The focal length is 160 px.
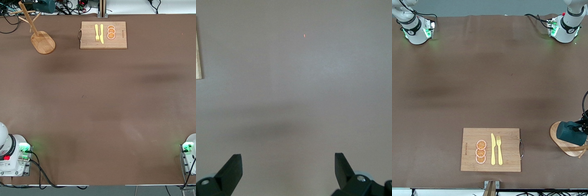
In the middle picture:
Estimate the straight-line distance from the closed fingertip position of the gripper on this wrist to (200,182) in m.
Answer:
0.082

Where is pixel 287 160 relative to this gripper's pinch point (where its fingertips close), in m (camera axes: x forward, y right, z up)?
(0.495, -0.022, -0.200)

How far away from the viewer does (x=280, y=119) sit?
2.104 ft

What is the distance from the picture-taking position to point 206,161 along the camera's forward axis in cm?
68.5

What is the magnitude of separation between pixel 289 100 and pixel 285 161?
259mm

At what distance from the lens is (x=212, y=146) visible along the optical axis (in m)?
0.675

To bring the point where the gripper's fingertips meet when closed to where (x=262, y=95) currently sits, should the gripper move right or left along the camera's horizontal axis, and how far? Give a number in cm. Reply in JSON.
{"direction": "left", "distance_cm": 11.9}

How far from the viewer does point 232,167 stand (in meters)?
0.131

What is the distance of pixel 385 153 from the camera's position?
0.627m

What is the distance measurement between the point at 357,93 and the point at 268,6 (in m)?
0.472

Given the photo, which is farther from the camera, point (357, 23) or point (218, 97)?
point (218, 97)

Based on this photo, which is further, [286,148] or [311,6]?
[286,148]

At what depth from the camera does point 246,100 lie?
642mm

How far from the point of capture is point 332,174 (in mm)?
653

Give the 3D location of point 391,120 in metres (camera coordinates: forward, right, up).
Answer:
(0.611, 0.385, -0.090)

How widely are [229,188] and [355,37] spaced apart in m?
0.617

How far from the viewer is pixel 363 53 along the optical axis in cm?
59.0

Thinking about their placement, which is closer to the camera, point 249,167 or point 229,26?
point 229,26

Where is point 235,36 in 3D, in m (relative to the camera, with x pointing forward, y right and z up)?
(0.617, -0.228, 0.237)

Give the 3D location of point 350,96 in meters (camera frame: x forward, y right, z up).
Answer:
(0.612, 0.222, 0.004)

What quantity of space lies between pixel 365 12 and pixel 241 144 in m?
0.709

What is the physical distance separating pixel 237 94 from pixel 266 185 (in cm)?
40.7

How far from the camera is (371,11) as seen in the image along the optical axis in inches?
22.50

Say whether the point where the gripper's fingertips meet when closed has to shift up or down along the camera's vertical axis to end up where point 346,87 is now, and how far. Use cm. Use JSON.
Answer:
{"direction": "up", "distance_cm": 10.3}

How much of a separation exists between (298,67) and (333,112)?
0.222 m
